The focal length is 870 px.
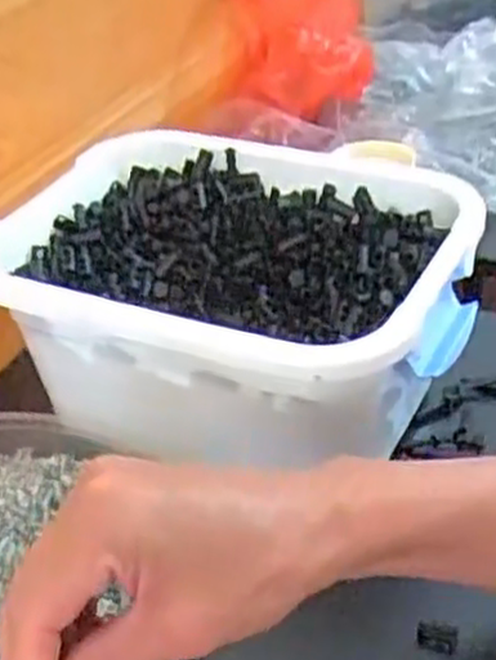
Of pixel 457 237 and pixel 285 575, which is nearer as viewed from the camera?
pixel 285 575

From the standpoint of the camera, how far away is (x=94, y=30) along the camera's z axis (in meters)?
0.64

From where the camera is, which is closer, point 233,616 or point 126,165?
point 233,616

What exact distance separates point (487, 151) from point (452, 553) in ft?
1.68

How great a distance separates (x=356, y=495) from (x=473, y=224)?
224mm

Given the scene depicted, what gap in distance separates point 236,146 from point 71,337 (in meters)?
0.17

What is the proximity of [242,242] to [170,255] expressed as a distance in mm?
44

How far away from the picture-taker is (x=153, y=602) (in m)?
0.28

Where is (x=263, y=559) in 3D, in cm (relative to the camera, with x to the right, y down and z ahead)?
(0.5, 7.8, 28.9)

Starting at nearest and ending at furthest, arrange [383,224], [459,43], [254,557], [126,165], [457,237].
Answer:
1. [254,557]
2. [457,237]
3. [383,224]
4. [126,165]
5. [459,43]

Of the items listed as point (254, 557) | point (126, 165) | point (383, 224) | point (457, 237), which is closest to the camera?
point (254, 557)

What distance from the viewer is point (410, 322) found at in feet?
1.35

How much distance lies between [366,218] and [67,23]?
239 millimetres

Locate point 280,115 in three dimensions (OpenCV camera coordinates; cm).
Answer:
(2.7, -16.7, 74.8)

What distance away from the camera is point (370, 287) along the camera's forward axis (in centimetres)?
48.7

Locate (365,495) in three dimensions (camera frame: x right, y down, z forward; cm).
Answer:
(4.2, 6.0, 30.8)

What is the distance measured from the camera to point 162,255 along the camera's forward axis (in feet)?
1.81

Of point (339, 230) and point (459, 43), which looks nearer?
point (339, 230)

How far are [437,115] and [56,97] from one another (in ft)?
1.14

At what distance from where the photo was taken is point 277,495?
0.993 feet

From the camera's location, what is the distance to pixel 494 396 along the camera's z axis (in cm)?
54.7

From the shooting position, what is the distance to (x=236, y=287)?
0.54 m

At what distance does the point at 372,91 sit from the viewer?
843 mm
